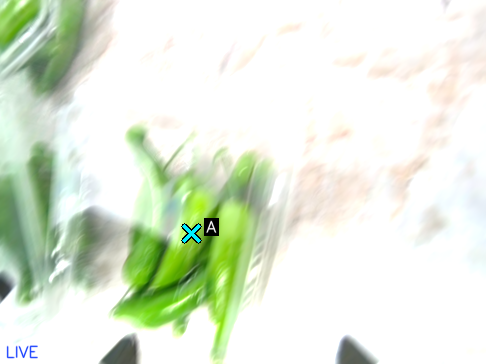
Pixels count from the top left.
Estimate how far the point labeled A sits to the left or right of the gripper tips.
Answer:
1.3 inches left
